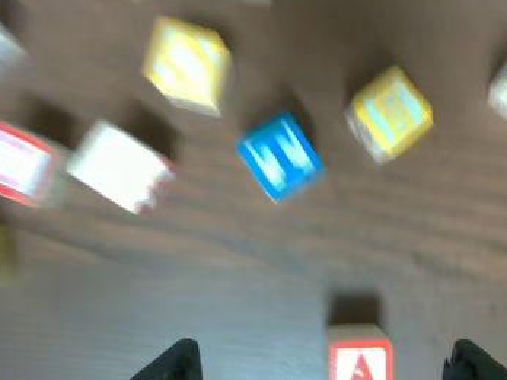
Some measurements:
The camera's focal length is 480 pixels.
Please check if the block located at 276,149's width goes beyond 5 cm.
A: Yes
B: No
B
